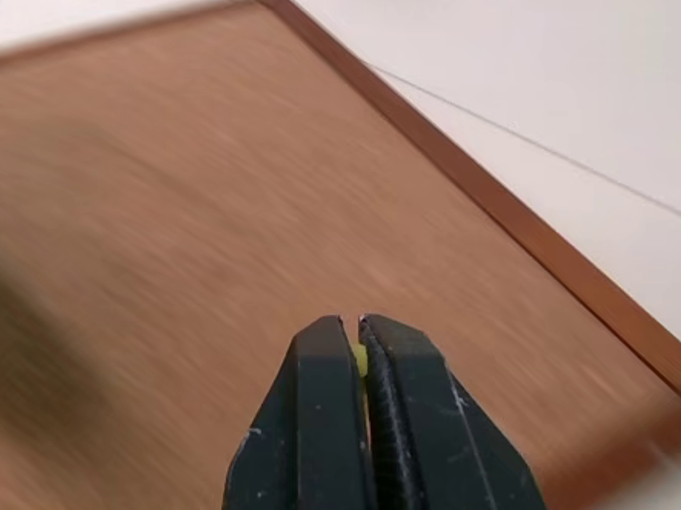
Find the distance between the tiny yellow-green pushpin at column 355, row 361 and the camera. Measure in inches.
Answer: 3.0 in.
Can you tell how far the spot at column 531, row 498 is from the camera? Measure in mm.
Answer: 63 mm.
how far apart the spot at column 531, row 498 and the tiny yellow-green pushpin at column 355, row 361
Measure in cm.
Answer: 2.5 cm.
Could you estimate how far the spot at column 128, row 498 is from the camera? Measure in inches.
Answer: 6.9 in.
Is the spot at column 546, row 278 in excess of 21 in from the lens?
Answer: Nope.
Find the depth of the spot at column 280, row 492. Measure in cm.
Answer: 6.1 cm.
